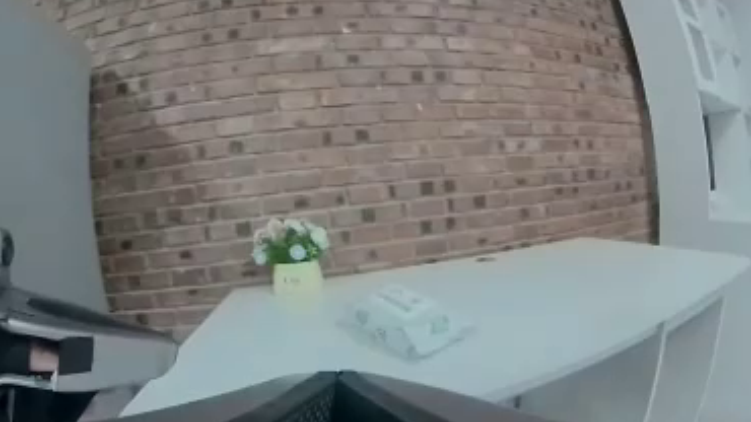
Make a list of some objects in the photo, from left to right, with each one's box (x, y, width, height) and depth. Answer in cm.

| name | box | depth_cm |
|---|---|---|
| flower pot | [274, 260, 49, 36] | 71.5 |
| white wipes package | [345, 284, 128, 75] | 38.0 |

